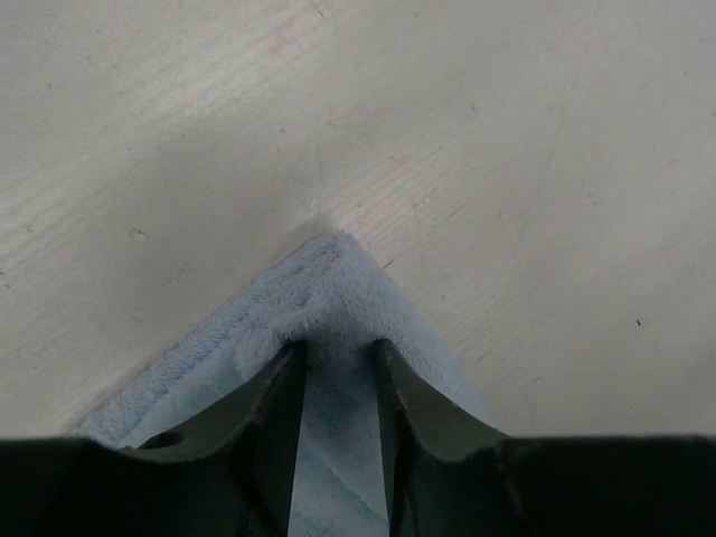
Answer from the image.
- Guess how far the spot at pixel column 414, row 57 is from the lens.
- 14.6 centimeters
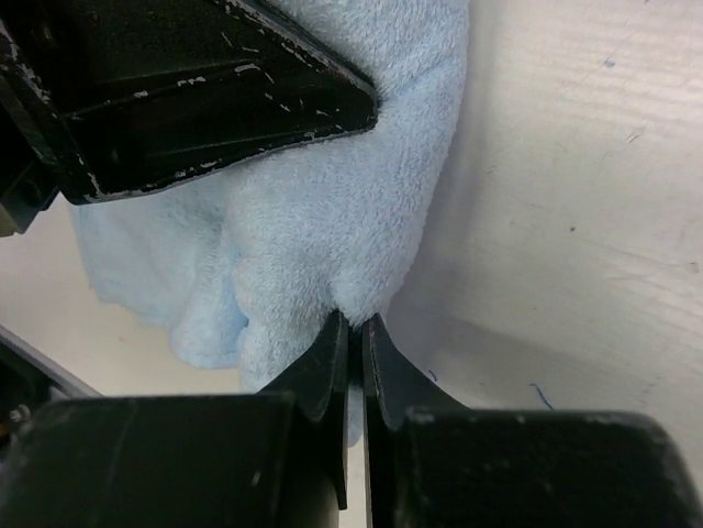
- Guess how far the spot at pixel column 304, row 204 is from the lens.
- 13.2 centimeters
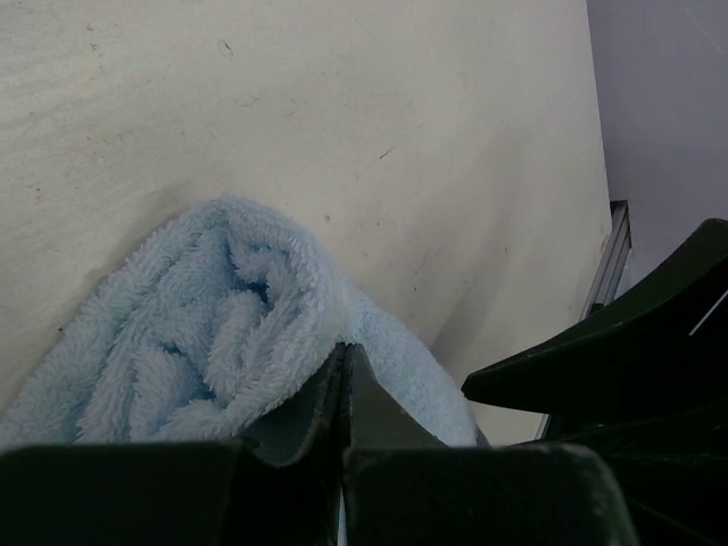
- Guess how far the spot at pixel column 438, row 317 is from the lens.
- 23.6 centimeters
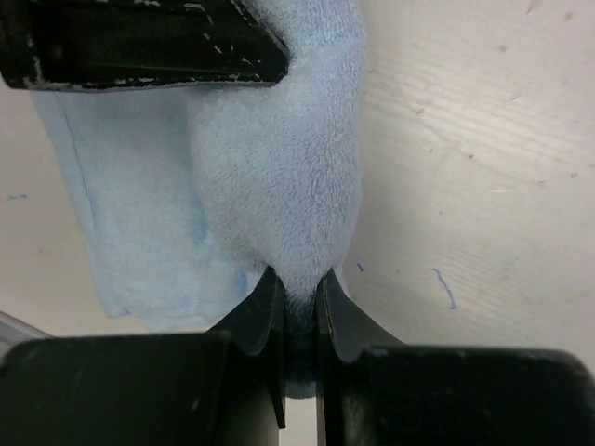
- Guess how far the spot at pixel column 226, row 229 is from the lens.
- 14.5 centimeters
